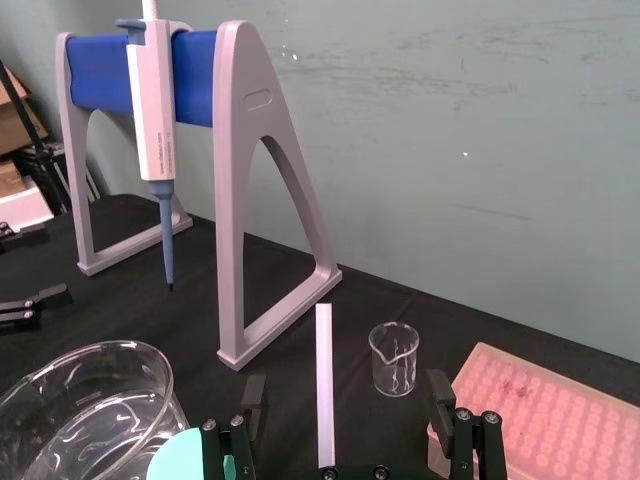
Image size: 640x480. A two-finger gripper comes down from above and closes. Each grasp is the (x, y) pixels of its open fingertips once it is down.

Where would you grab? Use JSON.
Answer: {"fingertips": [[357, 362], [430, 366]]}

